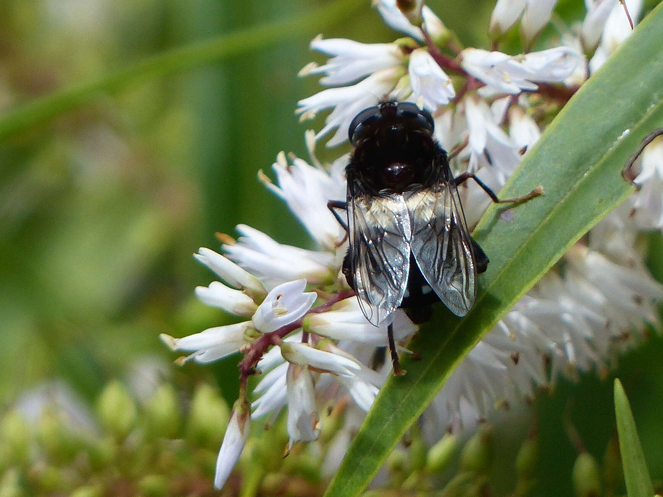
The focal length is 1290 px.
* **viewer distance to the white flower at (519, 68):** 69 mm
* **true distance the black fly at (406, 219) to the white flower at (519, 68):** 10 mm
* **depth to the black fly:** 72 mm
